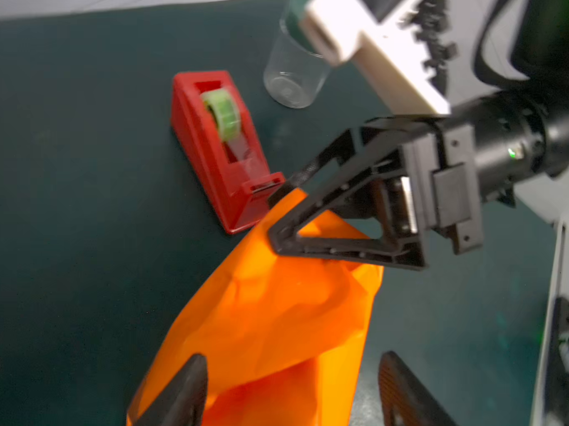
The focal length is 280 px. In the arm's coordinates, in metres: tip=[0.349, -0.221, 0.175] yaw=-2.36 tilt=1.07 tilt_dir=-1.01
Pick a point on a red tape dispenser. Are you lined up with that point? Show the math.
Red tape dispenser: pixel (219, 144)
Spot straight below the gripper: (262, 380)
Error right in the picture ≈ -0.030 m
Error up in the picture ≈ 0.188 m
Picture right, in the arm's axes = (cos(yaw), sin(yaw)) = (cos(-2.36), sin(-2.36)) = (-0.710, -0.704)
Picture up, in the arm's axes = (-sin(yaw), cos(yaw)) = (0.704, -0.710)
Move = error right × picture right + error up × picture up = -0.030 × (-0.710, -0.704) + 0.188 × (0.704, -0.710) = (0.154, -0.112) m
Target = tip + move = (0.349, -0.221) + (0.154, -0.112) = (0.503, -0.333) m
Length of the move = √(0.154² + (-0.112)²) = 0.190 m
Lined up (within 0.02 m)? 0.190 ≥ 0.02, so no
